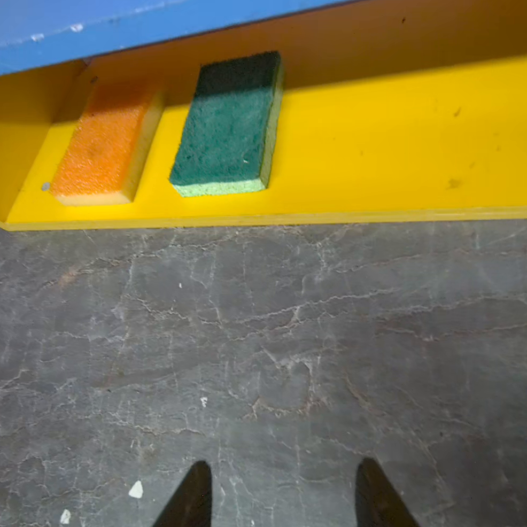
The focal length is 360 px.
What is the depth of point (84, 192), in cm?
28.1
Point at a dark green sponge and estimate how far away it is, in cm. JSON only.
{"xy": [225, 125], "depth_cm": 26.5}
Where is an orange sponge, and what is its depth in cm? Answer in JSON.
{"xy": [103, 148], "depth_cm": 29.2}
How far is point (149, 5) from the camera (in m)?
0.134
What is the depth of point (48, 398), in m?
0.251
